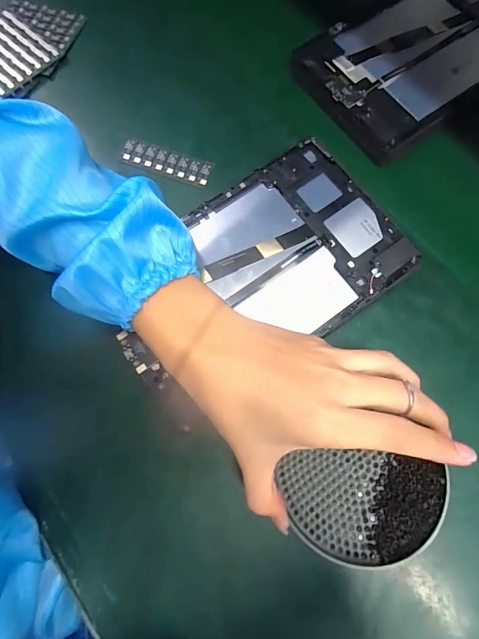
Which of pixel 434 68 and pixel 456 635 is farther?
pixel 434 68

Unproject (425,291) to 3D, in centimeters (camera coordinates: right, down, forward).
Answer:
(16.7, -2.8, 30.9)

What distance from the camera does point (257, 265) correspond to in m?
0.294

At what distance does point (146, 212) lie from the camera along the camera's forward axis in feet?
0.742

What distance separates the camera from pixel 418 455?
8.08 inches

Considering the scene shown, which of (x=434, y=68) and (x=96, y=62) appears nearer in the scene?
(x=434, y=68)

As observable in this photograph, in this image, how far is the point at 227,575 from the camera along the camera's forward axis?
0.289 m

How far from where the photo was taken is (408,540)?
0.232 meters

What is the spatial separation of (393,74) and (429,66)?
38 millimetres

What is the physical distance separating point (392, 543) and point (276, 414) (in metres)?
0.116

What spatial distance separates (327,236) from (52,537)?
1.041 ft

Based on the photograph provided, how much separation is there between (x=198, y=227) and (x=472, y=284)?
252 millimetres

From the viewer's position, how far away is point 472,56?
0.322 m

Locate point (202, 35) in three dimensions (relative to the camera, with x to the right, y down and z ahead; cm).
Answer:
(-6.4, -50.0, 57.5)

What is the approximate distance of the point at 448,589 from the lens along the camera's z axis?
10.72 inches

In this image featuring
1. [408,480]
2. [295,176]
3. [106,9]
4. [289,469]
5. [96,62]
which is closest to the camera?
[408,480]

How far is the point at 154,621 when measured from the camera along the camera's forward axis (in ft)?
0.936

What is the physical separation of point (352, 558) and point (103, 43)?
0.812m

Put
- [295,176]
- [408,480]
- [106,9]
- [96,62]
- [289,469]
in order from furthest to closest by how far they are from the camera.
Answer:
[96,62]
[106,9]
[295,176]
[289,469]
[408,480]

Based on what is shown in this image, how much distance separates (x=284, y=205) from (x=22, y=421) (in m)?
0.292

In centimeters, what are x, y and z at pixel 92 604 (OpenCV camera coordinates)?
(-10.4, 19.9, 28.3)

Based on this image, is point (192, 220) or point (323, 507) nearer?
point (323, 507)

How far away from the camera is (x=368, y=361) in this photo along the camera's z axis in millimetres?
234
